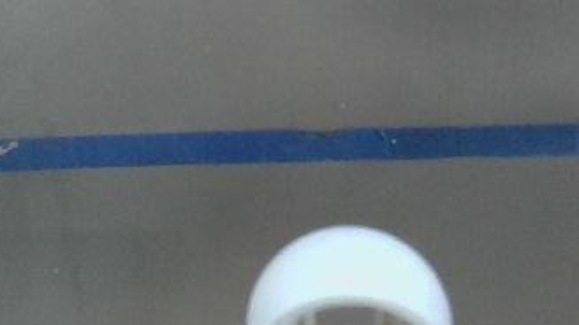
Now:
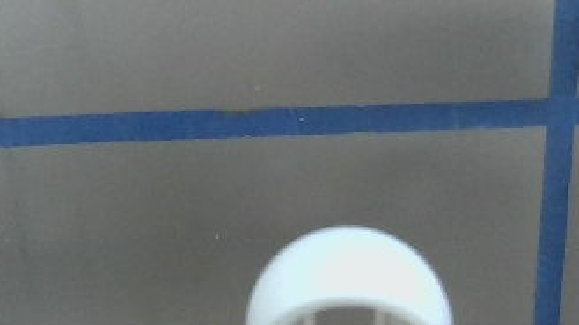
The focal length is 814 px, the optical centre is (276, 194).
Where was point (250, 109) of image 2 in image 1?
[333, 130]
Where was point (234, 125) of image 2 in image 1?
[314, 148]
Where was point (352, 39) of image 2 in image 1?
[458, 48]
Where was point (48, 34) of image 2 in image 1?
[99, 42]
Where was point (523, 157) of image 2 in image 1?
out of view
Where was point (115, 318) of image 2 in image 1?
out of view
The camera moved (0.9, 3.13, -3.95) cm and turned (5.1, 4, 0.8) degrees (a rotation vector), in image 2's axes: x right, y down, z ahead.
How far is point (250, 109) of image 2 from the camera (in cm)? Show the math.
Same point in image 1: (333, 130)
Lens distortion: small
Corrected for the turn = (333, 130) rotated by (-5.1, -4, -0.8) degrees = (276, 202)
Parallax in y = 202 − 109 = 93 px
Pixels from centre = 202 − 194 = 8 px
Depth = (focal length × move down − pixels from centre × move ahead) ÷ parallax = (814 × 3.13 − 8 × (-3.95)) ÷ 93 = (2547.82 − (-31.6)) ÷ 93 = 2579.42 ÷ 93 = 27.7 cm
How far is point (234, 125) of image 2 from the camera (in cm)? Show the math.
Same point in image 1: (314, 148)
Lens distortion: small
Corrected for the turn = (314, 148) rotated by (-5.1, -4, -0.8) degrees = (257, 220)
Parallax in y = 220 − 125 = 95 px
Pixels from centre = 220 − 194 = 26 px
Depth = (focal length × move down − pixels from centre × move ahead) ÷ parallax = (814 × 3.13 − 26 × (-3.95)) ÷ 95 = (2547.82 − (-102.7)) ÷ 95 = 2650.52 ÷ 95 = 27.9 cm
